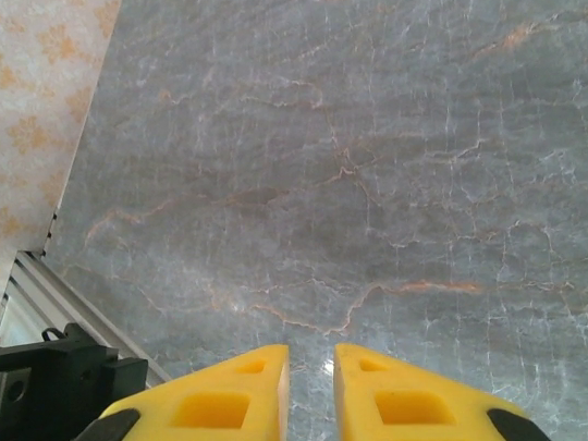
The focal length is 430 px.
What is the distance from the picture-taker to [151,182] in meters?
0.494

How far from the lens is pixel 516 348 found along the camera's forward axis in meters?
0.251

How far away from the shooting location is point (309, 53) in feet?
1.232

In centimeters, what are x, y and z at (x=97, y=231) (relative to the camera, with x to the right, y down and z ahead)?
(-25.1, 1.4, 55.3)

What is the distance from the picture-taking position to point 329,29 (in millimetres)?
365

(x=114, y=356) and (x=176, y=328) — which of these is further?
(x=176, y=328)

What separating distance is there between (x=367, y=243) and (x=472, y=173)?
90mm

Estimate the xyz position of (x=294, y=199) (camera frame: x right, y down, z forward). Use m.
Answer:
(0.001, -0.018, 0.366)

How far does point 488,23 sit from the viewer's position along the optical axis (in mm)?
282

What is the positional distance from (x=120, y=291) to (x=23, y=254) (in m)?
0.287

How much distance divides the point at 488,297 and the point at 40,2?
2.244ft

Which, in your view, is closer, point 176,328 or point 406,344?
point 406,344

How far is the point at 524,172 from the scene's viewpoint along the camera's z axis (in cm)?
25.9

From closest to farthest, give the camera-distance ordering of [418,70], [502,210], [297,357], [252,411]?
[252,411]
[502,210]
[418,70]
[297,357]

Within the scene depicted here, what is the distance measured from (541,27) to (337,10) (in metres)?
0.169

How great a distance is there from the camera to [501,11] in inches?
10.93

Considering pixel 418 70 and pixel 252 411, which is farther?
pixel 418 70

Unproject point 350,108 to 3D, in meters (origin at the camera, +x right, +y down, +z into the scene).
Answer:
(0.046, -0.092, 0.343)

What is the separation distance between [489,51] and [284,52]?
0.187 m

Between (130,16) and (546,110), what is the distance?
540 millimetres

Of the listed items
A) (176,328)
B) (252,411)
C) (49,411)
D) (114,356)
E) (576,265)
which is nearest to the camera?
(252,411)

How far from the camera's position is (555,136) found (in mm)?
250

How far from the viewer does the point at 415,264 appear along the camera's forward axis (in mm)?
295
